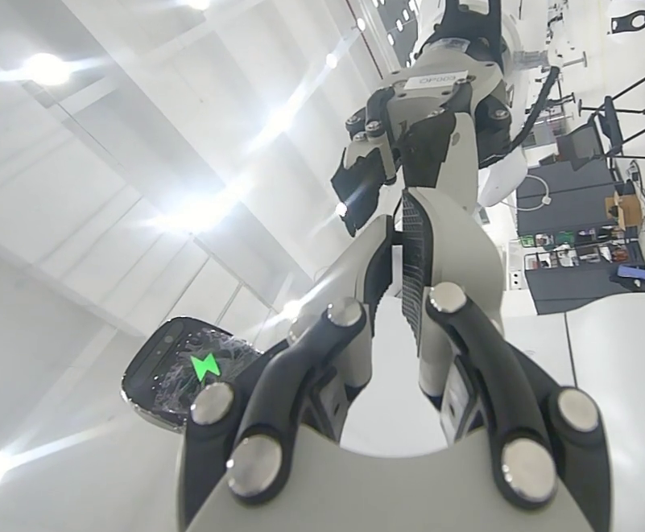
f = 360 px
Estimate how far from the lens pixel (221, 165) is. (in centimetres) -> Around 532.1 centimetres
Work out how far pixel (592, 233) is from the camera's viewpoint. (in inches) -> Around 164.0 inches
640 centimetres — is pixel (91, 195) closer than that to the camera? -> Yep
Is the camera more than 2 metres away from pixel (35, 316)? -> Yep
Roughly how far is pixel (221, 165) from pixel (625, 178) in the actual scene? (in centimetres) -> Around 545.1 centimetres
